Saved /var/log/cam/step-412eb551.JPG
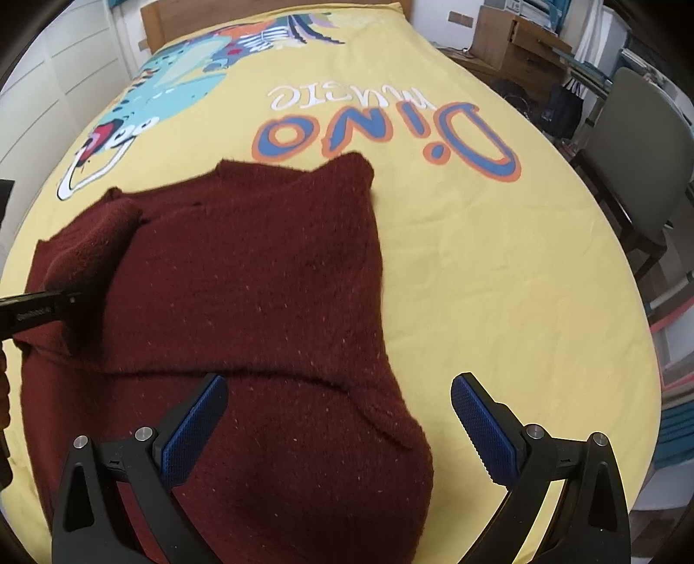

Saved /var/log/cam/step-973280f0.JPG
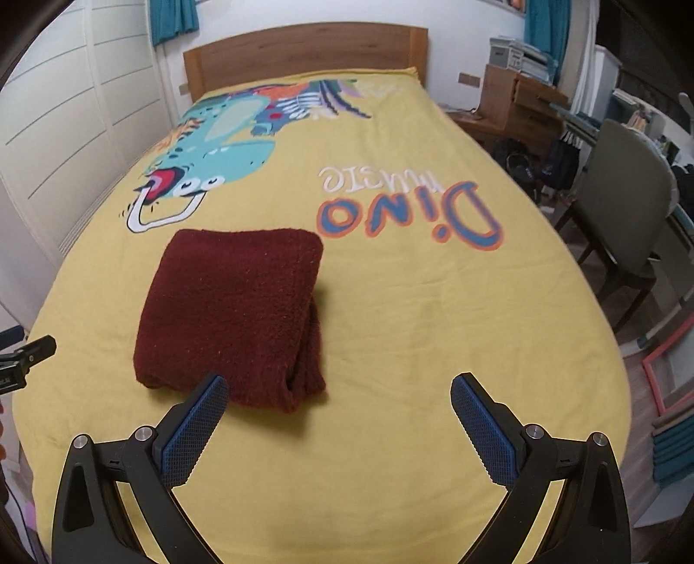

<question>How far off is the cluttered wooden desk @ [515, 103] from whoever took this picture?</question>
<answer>40.3 inches</answer>
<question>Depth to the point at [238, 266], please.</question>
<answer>12.5 inches</answer>
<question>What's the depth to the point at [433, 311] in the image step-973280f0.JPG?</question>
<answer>13.5 inches</answer>
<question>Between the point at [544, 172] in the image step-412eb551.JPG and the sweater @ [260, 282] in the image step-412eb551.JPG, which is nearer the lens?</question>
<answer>The sweater @ [260, 282] in the image step-412eb551.JPG</answer>
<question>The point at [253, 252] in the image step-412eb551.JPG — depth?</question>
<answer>7.6 inches</answer>
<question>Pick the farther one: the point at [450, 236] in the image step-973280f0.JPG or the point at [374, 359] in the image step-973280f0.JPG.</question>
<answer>The point at [450, 236] in the image step-973280f0.JPG</answer>
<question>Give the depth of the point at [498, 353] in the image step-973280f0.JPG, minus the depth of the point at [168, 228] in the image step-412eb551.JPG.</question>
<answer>3.7 inches</answer>
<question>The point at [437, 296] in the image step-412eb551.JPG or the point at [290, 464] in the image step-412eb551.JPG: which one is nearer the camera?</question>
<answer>The point at [290, 464] in the image step-412eb551.JPG</answer>
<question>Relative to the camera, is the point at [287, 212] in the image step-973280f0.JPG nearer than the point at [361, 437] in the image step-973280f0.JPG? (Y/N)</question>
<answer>N</answer>
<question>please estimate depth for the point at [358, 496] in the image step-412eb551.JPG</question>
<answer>5.1 inches</answer>
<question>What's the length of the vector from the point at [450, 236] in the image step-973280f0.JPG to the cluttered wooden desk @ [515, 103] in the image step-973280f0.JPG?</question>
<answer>58.3 inches</answer>
